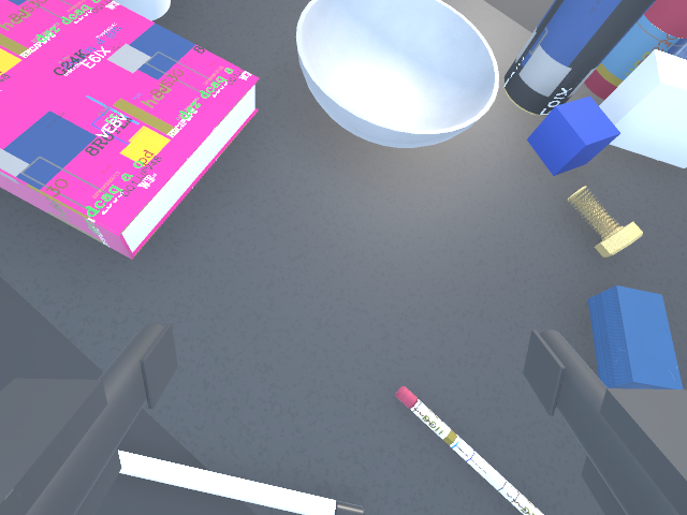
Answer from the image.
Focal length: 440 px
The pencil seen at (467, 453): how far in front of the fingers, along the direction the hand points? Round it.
6 cm ahead.
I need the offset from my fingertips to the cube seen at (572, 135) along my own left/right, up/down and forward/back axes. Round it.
Travel 16 cm right, 4 cm up and 21 cm forward.
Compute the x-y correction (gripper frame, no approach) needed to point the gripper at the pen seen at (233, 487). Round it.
About 5 cm left and 10 cm down.
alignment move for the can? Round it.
It needs 15 cm right and 9 cm up.
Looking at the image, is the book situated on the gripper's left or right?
The book? left.
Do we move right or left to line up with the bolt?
From what I can see, right.
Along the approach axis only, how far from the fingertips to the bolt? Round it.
Still 18 cm.
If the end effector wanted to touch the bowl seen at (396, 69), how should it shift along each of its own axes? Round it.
4 cm right, 8 cm up and 26 cm forward, relative to the hand.
